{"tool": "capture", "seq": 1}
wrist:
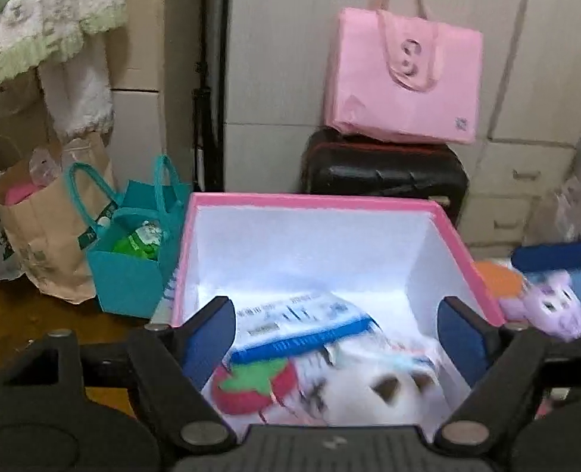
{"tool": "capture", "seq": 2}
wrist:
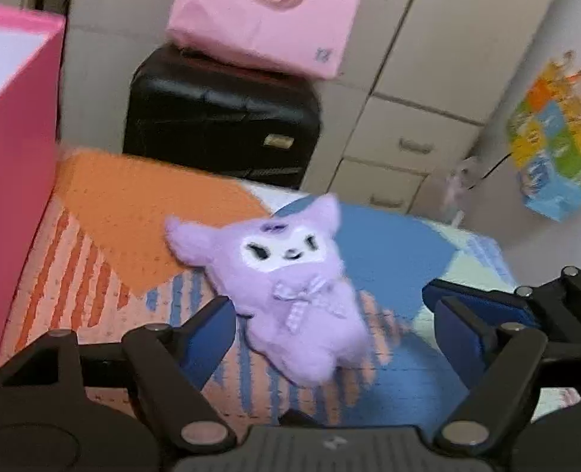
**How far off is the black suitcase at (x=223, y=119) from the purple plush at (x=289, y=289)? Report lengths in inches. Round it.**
22

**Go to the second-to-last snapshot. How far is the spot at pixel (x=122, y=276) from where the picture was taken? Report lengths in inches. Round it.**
35

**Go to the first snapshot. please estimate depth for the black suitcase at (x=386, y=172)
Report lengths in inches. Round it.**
35

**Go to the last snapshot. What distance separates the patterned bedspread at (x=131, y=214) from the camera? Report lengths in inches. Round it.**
10

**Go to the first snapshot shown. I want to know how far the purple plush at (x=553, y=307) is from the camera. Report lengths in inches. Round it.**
15

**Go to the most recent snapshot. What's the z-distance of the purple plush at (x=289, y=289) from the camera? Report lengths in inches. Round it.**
9

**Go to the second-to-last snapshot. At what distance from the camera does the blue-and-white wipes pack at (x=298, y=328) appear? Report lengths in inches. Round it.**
13

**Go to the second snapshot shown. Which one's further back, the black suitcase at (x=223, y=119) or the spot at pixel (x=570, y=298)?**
black suitcase at (x=223, y=119)

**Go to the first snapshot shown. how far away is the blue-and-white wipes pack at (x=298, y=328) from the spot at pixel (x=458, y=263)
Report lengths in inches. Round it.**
5

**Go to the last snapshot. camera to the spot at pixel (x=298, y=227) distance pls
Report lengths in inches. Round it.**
10

